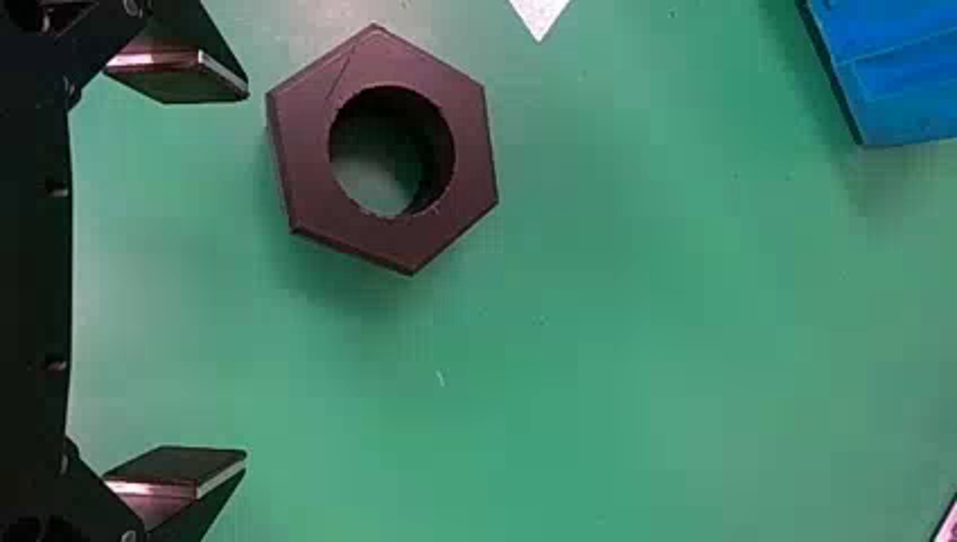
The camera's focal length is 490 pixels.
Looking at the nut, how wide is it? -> It measures about 3.4 inches.
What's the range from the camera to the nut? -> 7.5 inches or so.
